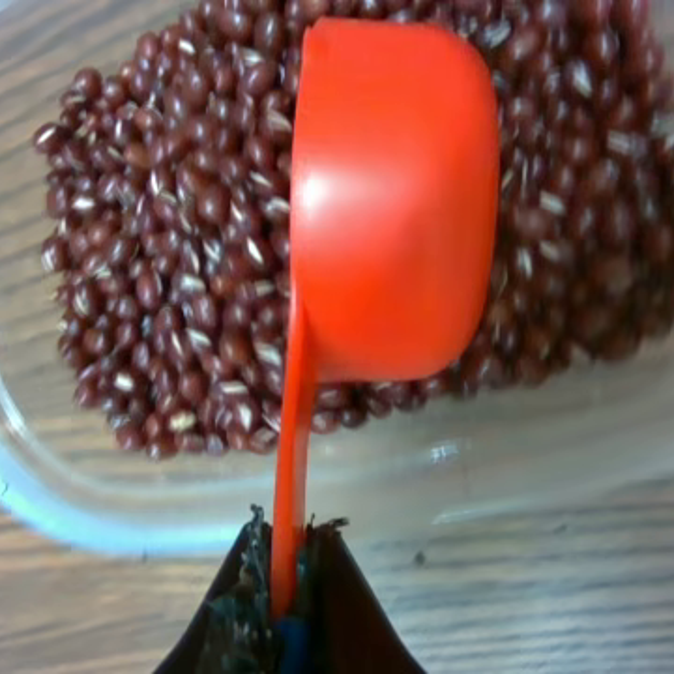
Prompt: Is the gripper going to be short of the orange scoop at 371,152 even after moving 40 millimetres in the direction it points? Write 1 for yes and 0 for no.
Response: 0

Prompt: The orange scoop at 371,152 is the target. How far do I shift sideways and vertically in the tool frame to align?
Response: 9 millimetres right and 59 millimetres up

